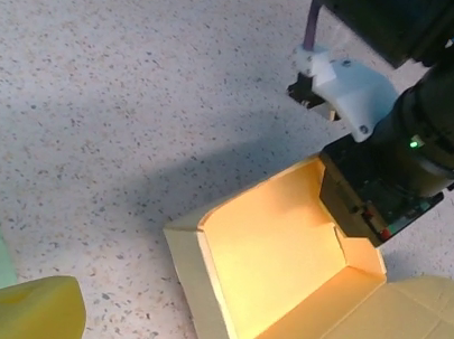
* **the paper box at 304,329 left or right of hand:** Right.
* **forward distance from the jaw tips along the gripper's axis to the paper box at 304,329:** 14.1 centimetres.
